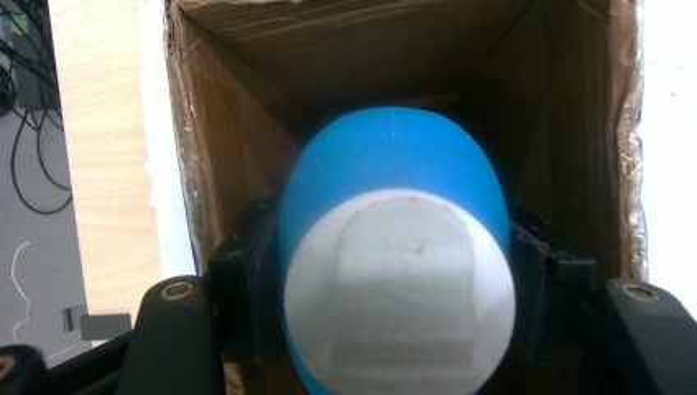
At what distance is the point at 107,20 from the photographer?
0.281 meters

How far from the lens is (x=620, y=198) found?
0.076 m

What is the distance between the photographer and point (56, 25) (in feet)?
0.953

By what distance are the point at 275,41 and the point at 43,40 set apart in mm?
1264

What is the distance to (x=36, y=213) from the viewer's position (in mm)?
1129

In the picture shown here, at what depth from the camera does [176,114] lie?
85 millimetres

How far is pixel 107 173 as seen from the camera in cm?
29.3

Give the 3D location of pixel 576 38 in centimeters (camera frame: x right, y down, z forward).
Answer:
(5.5, -3.9, 8.6)

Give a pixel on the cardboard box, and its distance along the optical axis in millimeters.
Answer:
(247, 122), 116 millimeters

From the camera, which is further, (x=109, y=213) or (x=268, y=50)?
(x=109, y=213)

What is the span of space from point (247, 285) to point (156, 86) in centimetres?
25.9

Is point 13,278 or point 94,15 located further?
point 13,278

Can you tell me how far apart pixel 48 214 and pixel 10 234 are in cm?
15.1

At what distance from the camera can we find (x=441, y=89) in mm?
212

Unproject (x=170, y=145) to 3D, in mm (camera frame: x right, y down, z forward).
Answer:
(-135, -40, 270)

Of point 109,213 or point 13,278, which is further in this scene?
point 13,278

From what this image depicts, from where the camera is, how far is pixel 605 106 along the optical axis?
0.254ft

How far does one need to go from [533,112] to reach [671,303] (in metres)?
0.071
